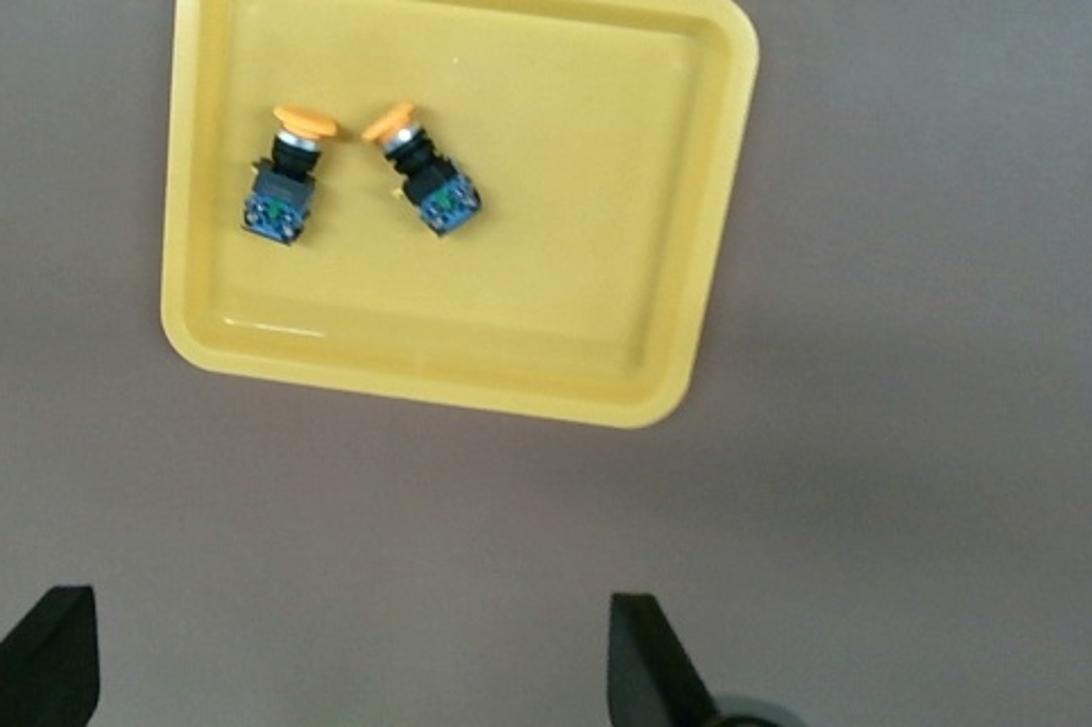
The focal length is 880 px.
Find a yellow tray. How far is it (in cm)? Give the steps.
Pixel: (587, 98)
Opposite edges: (171, 144), (723, 216)
Span in the image = √((723 − 171)² + (216 − 144)²) = 557 px
Actual span ≈ 32.8 cm
Depth = focal length × actual span ÷ span in the image = 880 × 32.8 ÷ 557 = 51.8 cm
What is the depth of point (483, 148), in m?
0.54
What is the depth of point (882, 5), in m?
0.50
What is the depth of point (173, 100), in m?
0.51
